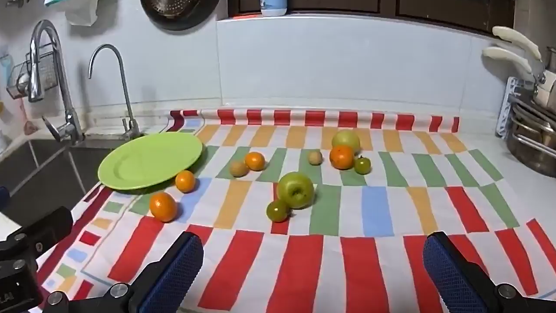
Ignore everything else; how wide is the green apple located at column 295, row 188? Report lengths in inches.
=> roughly 1.9 in
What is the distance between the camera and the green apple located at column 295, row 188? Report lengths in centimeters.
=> roughly 34.3 cm
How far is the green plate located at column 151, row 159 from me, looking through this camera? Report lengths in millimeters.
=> roughly 457 mm
